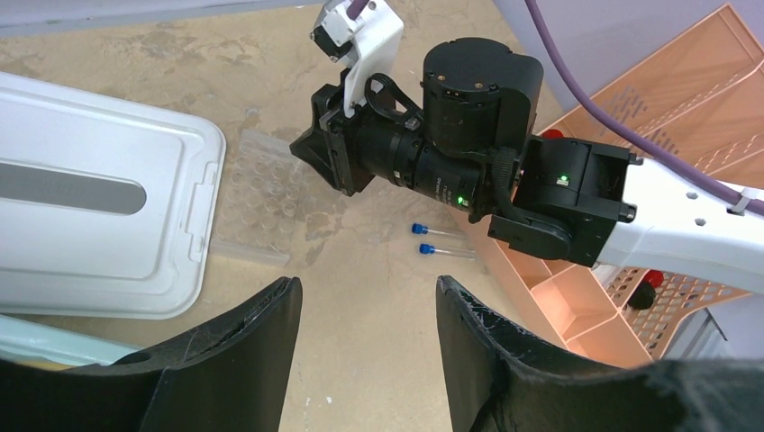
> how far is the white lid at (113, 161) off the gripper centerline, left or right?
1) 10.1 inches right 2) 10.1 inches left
2
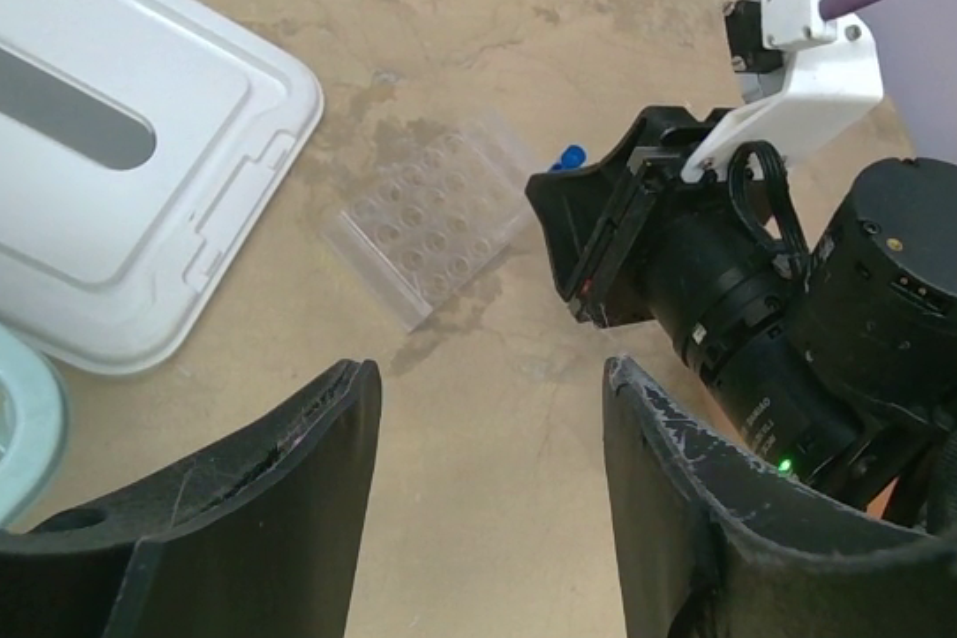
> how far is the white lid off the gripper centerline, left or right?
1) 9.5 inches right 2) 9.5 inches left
2
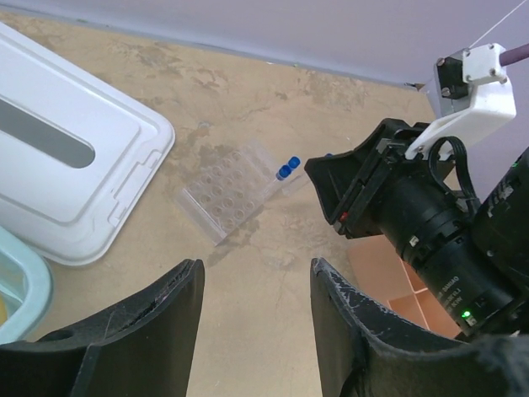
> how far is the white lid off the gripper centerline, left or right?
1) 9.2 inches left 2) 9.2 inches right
1
